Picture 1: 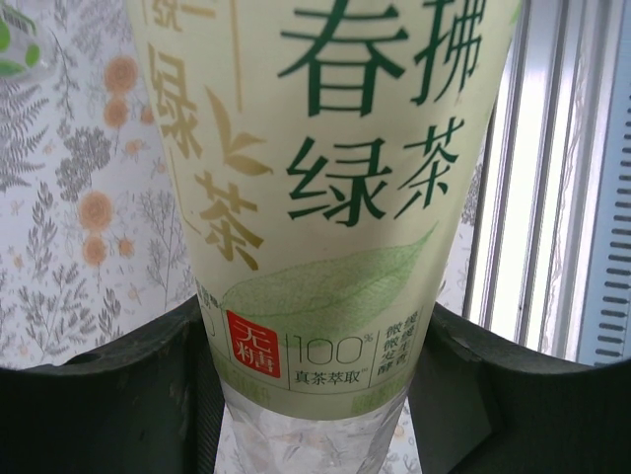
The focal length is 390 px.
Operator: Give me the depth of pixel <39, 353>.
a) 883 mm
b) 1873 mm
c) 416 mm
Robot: c) 416 mm
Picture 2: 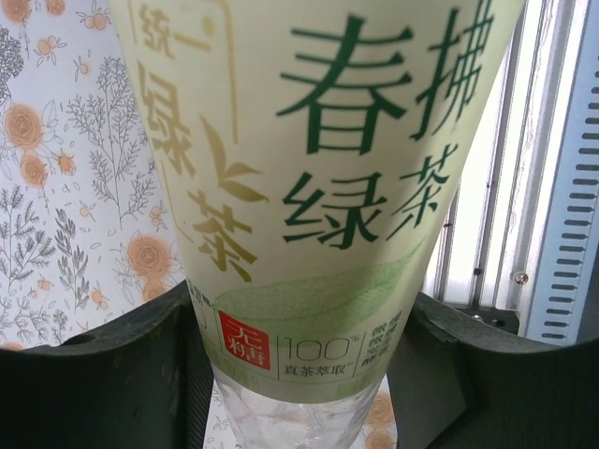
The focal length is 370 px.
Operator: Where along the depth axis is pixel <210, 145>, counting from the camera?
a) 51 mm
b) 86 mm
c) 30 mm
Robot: a) 51 mm
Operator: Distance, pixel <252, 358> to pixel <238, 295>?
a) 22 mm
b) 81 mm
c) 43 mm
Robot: a) 22 mm
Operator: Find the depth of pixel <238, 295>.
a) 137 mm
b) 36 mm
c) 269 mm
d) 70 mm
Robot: d) 70 mm
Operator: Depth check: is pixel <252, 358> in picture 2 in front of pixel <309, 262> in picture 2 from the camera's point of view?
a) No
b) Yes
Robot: a) No
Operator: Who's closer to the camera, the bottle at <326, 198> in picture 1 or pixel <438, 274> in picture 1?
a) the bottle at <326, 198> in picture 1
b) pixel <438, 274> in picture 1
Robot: a) the bottle at <326, 198> in picture 1
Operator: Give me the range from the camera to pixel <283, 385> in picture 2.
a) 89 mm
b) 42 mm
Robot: a) 89 mm
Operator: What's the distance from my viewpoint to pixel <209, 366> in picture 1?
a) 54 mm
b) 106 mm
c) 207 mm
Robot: b) 106 mm
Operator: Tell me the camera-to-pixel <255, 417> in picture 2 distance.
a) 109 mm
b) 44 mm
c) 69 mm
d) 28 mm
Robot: a) 109 mm
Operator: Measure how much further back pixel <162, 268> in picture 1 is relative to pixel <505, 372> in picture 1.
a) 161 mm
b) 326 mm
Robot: b) 326 mm
